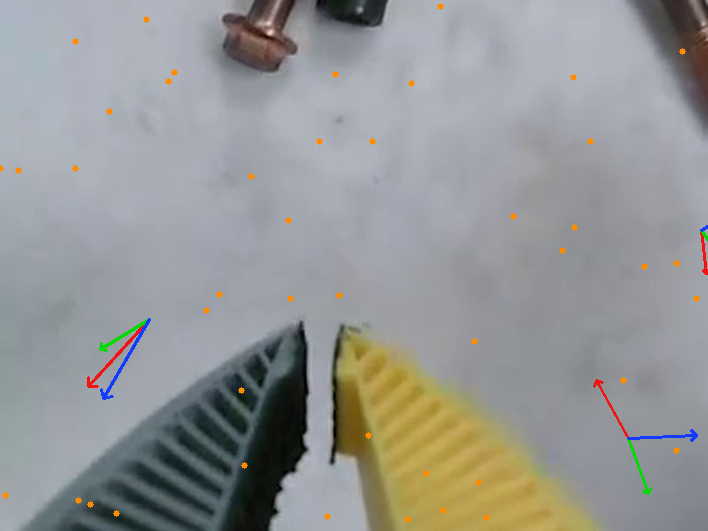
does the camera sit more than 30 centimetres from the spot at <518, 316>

no

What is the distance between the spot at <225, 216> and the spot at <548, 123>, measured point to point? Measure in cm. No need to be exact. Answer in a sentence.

The distance from the spot at <225, 216> to the spot at <548, 123> is 9 centimetres.

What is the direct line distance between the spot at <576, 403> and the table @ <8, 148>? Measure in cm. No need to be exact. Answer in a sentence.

The vector from the spot at <576, 403> to the table @ <8, 148> has a length of 18 centimetres.

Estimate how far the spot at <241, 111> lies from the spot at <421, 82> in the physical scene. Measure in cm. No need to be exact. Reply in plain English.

Straight-line distance, the spot at <421, 82> to the spot at <241, 111>: 5 centimetres.

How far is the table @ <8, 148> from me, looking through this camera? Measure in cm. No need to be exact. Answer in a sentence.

The distance from the camera to the table @ <8, 148> is 23 centimetres.

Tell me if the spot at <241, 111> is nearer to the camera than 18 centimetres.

no

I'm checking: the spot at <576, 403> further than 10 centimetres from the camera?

yes

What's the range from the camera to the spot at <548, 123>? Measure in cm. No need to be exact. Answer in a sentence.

The distance between the lens and the spot at <548, 123> is 22 centimetres.

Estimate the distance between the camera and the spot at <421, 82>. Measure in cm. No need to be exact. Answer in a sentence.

Along the camera's viewing axis, the spot at <421, 82> is 22 centimetres out.

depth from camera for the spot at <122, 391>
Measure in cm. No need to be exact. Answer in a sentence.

The distance between the lens and the spot at <122, 391> is 23 centimetres.

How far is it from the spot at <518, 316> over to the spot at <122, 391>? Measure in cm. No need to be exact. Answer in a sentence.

The segment joining the spot at <518, 316> and the spot at <122, 391> has a length of 11 centimetres.

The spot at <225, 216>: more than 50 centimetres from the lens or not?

no

